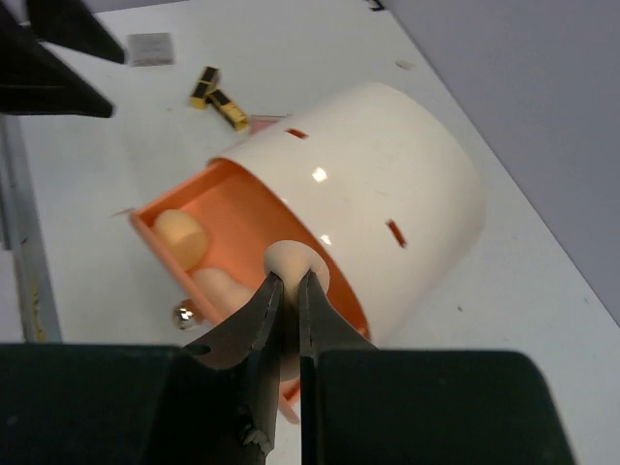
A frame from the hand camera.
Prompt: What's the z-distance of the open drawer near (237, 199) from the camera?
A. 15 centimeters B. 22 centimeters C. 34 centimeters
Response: C

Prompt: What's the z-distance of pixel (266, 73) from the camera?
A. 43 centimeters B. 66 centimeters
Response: B

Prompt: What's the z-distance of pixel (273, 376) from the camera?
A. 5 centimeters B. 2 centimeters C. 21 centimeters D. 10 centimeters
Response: D

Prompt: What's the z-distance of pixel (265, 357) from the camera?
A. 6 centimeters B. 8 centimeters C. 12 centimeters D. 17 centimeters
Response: B

